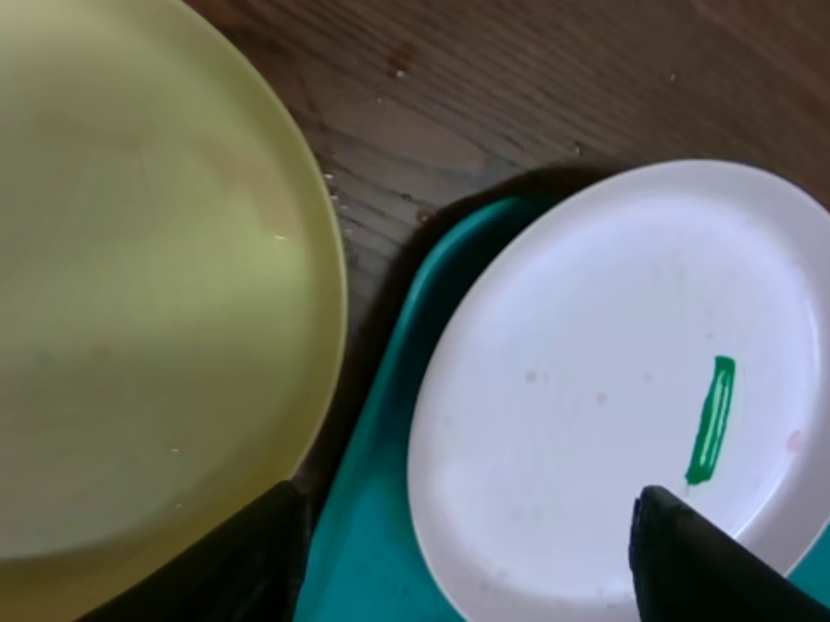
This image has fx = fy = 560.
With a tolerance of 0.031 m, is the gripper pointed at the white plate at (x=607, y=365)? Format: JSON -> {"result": false}
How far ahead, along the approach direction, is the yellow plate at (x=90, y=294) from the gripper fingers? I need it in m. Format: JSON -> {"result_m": 0.079}
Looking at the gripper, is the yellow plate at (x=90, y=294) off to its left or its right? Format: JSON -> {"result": "left"}
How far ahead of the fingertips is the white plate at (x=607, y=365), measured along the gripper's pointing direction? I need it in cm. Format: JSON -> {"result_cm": 11.5}
